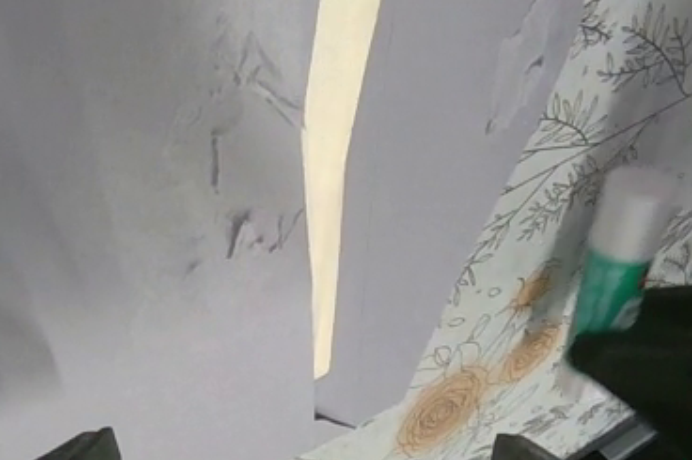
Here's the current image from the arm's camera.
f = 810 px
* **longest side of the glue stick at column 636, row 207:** 5.2 cm
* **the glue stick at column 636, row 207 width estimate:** 1.9 cm
